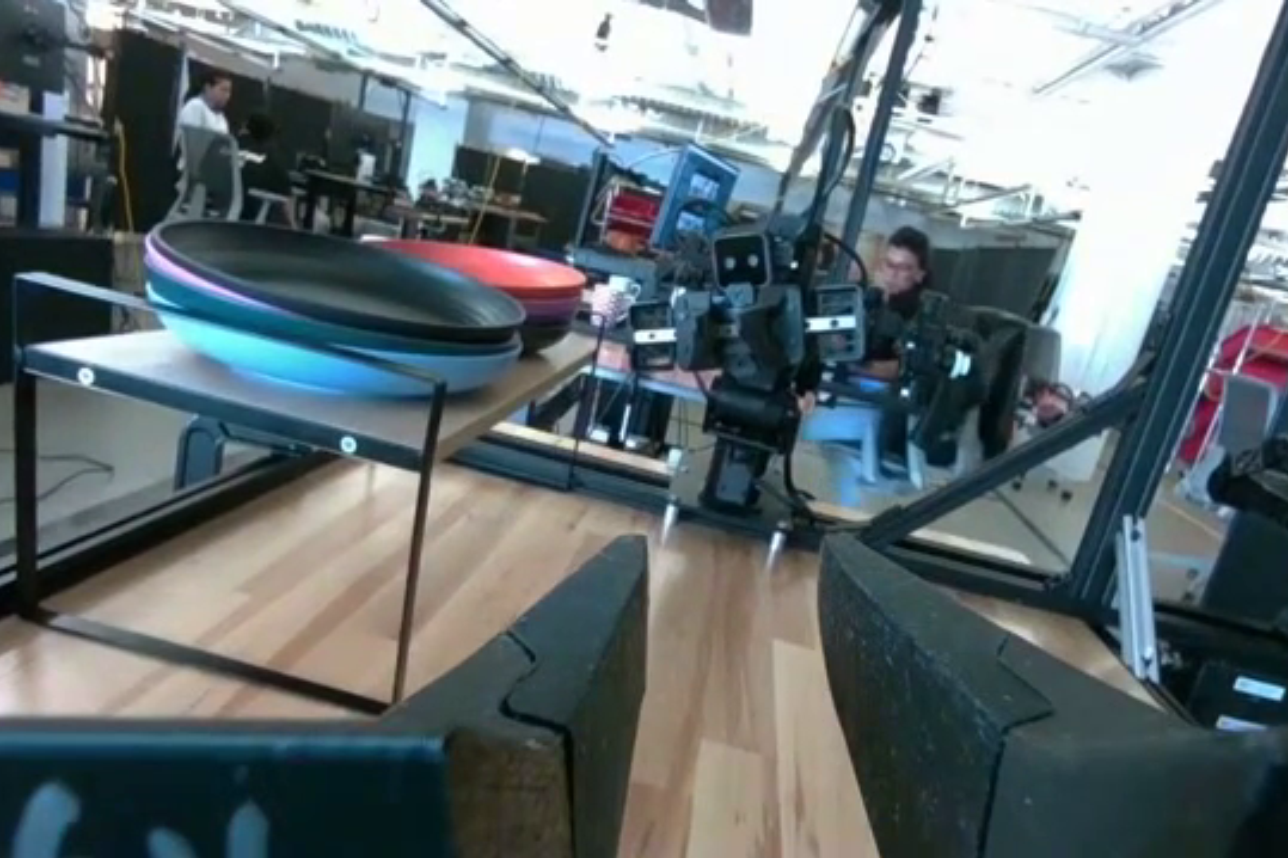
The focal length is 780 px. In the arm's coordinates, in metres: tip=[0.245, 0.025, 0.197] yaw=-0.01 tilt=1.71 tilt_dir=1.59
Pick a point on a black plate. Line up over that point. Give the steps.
Black plate: pixel (321, 276)
Where the gripper would land: below the image
Offset right in the image ≈ -0.232 m
Offset up in the image ≈ 0.381 m
Image right, in the arm's axes = (cos(yaw), sin(yaw)) = (cos(-0.01), sin(-0.01)) = (1.000, -0.010)
Image up, in the arm's axes = (-sin(yaw), cos(yaw)) = (0.010, 1.000)
Move = offset right · image right + offset up · image up = -0.232 · (1.000, -0.010) + 0.381 · (0.010, 1.000) = (-0.228, 0.383) m
Target = tip + move = (0.245, 0.025) + (-0.228, 0.383) = (0.017, 0.408) m
Length of the move = √((-0.228)² + 0.383²) = 0.446 m
Already lined up (within 0.02 m)? 0.446 ≥ 0.02, so no
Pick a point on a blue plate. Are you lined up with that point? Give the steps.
Blue plate: pixel (252, 354)
Where the gripper would land: below the image
Offset right in the image ≈ -0.201 m
Offset up in the image ≈ 0.249 m
Image right, in the arm's axes = (cos(yaw), sin(yaw)) = (cos(-0.01), sin(-0.01)) = (1.000, -0.010)
Image up, in the arm's axes = (-sin(yaw), cos(yaw)) = (0.010, 1.000)
Move = offset right · image right + offset up · image up = -0.201 · (1.000, -0.010) + 0.249 · (0.010, 1.000) = (-0.199, 0.251) m
Target = tip + move = (0.245, 0.025) + (-0.199, 0.251) = (0.046, 0.276) m
Length of the move = √((-0.199)² + 0.251²) = 0.320 m
Lined up (within 0.02 m)? 0.320 ≥ 0.02, so no
